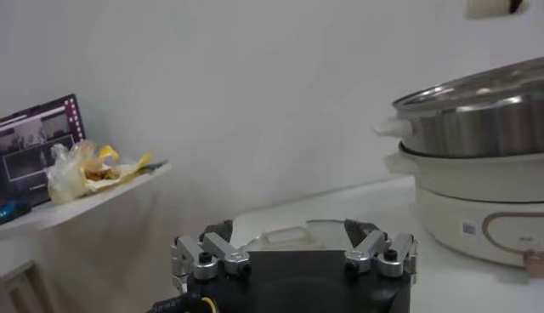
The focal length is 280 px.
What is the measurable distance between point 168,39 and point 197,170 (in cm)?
37.9

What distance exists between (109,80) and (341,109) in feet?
2.259

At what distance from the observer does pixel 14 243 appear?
3.513 feet

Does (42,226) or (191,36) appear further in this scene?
(191,36)

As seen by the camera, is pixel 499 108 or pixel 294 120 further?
pixel 294 120

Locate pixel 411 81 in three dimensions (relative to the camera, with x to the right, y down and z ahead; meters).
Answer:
(0.342, -0.195, 0.683)

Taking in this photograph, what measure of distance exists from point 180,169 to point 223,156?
5.91 inches

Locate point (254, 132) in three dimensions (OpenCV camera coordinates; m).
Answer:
(-0.049, -0.081, 0.790)

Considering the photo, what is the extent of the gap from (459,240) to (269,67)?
572 mm

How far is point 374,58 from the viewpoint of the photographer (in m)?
0.687

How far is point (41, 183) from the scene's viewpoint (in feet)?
2.742

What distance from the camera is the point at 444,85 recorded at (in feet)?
1.724

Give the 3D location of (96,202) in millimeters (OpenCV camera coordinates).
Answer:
(-310, 73, 491)

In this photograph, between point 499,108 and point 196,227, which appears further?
point 196,227

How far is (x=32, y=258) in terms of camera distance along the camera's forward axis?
3.520 feet

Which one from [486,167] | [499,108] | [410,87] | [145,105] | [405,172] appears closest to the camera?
[499,108]

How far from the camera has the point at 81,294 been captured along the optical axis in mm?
1065

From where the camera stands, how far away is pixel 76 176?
0.487m

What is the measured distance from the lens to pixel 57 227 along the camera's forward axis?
101.6 centimetres

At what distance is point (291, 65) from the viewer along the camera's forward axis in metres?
0.729

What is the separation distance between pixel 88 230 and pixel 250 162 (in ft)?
2.177

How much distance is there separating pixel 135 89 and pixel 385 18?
0.708 metres

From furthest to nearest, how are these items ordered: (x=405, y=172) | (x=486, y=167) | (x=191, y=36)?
1. (x=191, y=36)
2. (x=405, y=172)
3. (x=486, y=167)
